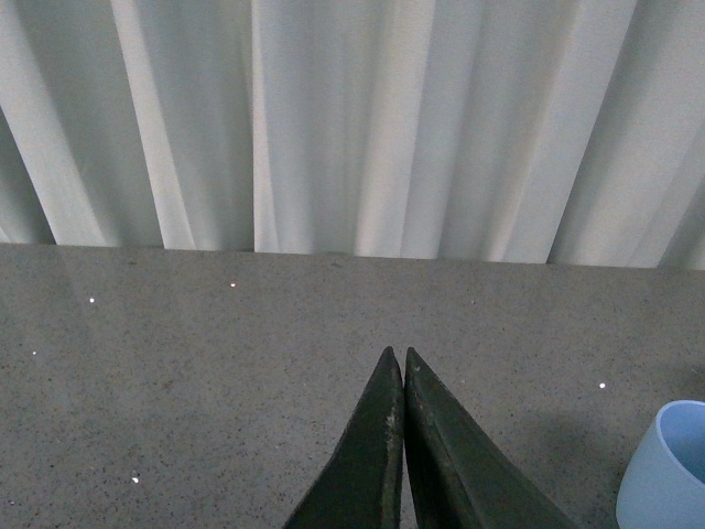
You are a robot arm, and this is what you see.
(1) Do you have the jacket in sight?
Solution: no
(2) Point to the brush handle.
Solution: I'd need a view that shows the brush handle, and this one doesn't.
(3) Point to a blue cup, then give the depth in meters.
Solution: (668, 468), 0.27 m
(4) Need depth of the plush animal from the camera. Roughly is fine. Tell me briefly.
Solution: I don't see a plush animal.
